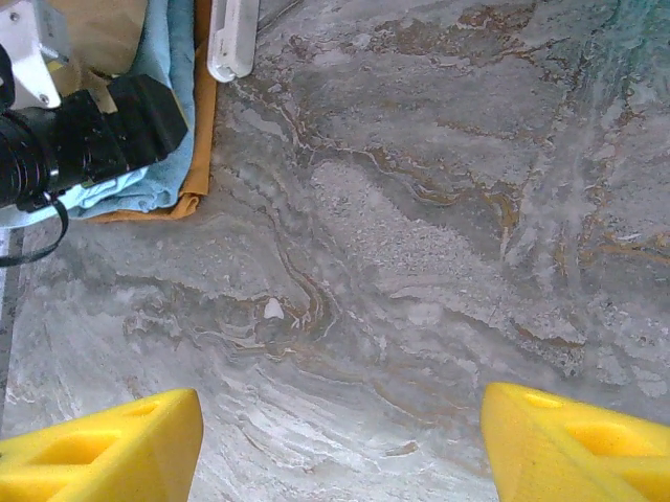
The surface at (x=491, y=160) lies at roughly 263 millimeters from the camera.
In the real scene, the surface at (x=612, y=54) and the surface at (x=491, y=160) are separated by 86 millimeters, point to point.
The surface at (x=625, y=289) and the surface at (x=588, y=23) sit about 159 millimeters from each other.
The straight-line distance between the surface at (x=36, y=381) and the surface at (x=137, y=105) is 473 millimeters.
